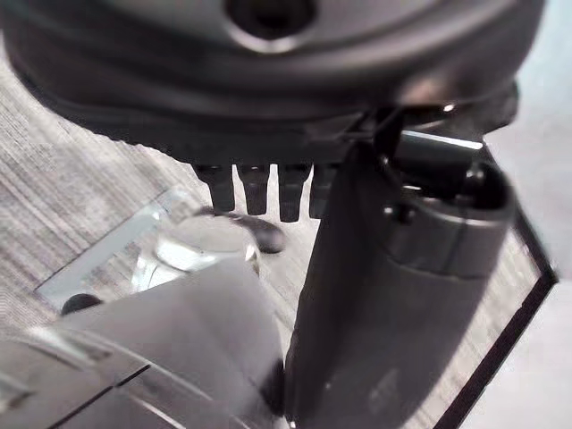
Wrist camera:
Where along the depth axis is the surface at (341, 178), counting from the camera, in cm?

That's 6.7 cm.

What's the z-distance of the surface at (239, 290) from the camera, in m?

Roughly 0.168 m from the viewpoint.

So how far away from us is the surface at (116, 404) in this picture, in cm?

Approximately 7.8 cm.

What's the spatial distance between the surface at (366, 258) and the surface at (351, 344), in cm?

Somewhere around 2.4 cm.

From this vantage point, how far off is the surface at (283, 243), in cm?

The camera is 66.9 cm from the surface at (283, 243).

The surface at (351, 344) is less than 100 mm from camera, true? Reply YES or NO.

YES.

